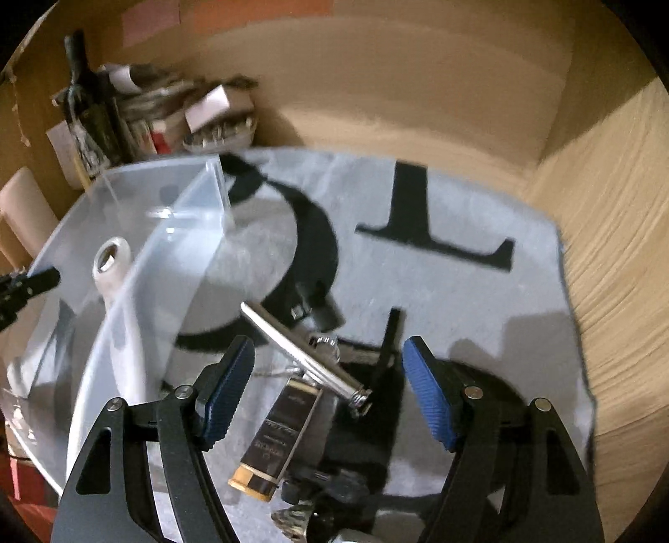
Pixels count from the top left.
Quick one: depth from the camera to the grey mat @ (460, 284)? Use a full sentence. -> The picture puts the grey mat @ (460, 284) at a depth of 202 mm.
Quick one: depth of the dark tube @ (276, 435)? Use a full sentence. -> The picture puts the dark tube @ (276, 435) at a depth of 118 mm.
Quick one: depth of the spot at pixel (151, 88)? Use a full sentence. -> The picture puts the spot at pixel (151, 88) at a depth of 229 mm.
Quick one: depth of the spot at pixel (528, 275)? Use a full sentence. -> The picture puts the spot at pixel (528, 275) at a depth of 206 mm.
